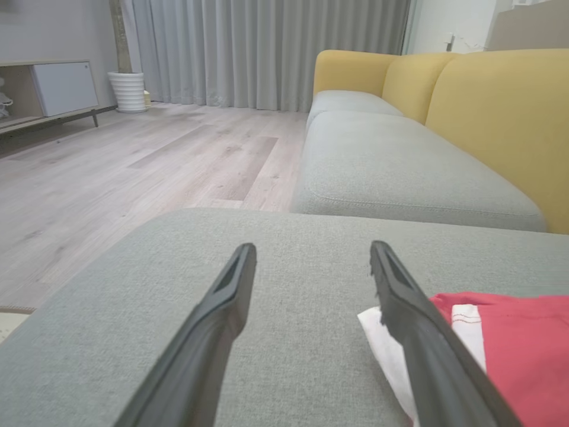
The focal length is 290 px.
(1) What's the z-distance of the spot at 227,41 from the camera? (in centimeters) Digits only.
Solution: 342.4
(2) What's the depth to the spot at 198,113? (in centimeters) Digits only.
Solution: 323.9
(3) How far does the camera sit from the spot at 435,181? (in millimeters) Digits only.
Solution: 633
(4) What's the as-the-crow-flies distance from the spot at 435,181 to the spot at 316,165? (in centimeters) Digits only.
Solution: 29.3
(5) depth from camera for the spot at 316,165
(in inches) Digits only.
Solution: 29.8
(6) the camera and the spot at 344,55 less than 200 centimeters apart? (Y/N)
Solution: N
